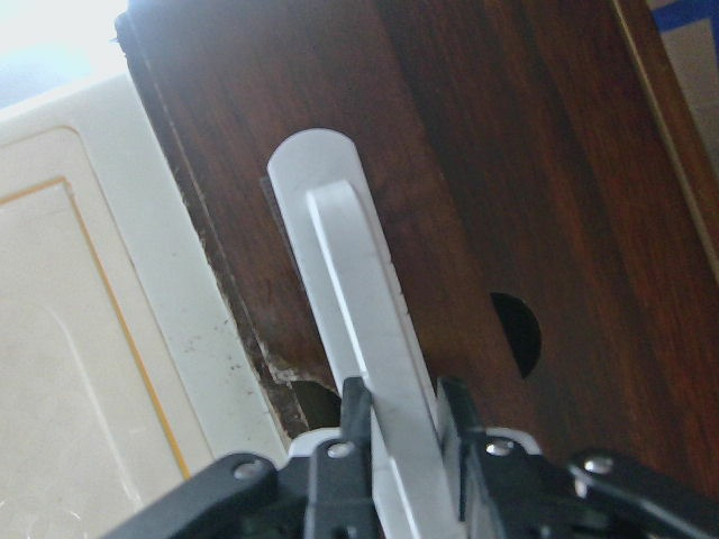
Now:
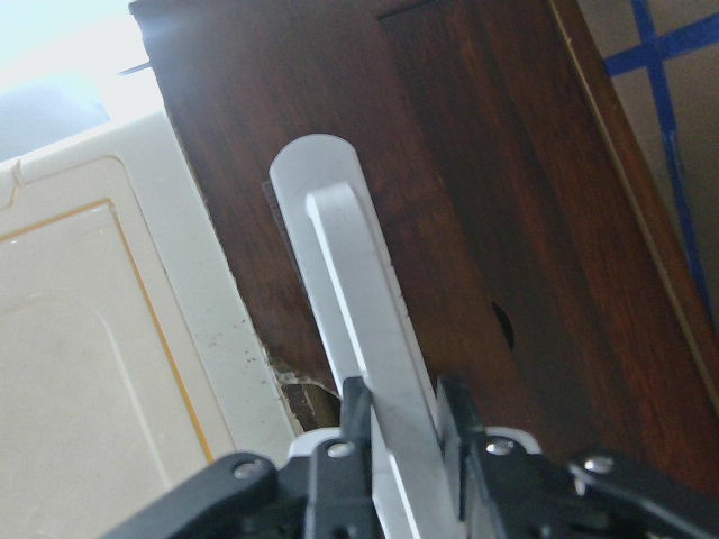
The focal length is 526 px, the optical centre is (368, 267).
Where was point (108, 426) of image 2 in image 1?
[70, 443]
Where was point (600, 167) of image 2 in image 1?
[646, 141]
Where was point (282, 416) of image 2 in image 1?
[271, 431]
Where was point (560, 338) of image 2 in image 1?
[594, 341]
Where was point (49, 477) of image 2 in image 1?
[4, 502]
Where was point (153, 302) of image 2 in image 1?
[119, 300]
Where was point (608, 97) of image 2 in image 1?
[657, 56]
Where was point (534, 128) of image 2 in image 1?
[569, 93]
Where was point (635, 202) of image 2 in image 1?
[685, 182]
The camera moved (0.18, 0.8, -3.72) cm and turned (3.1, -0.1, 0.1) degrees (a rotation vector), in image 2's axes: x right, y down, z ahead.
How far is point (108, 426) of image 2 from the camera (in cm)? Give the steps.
In image 1: (70, 443)
Lens distortion: small
Without the rotation = (70, 443) rotated by (-3.1, 0.1, -0.1) degrees = (66, 476)
Disparity in y = 476 - 426 = 50 px
Pixels from centre = 476 - 267 = 209 px
Depth = (focal length * move down - pixels from centre * move ahead) / disparity = (526 * 0.8 - 209 * (-3.72)) / 50 = (420.8 - (-777.48)) / 50 = 1198.28 / 50 = 24.0 cm
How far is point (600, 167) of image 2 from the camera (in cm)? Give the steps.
In image 1: (646, 141)
Lens distortion: small
Without the rotation = (646, 141) rotated by (-3.1, 0.1, -0.1) degrees = (644, 170)
Disparity in x = 644 - 600 = 44 px
Pixels from centre = 644 - 368 = 276 px
Depth = (focal length * move right - pixels from centre * move ahead) / disparity = (526 * 0.18 - 276 * (-3.72)) / 44 = (94.68 - (-1026.72)) / 44 = 1121.4 / 44 = 25.5 cm
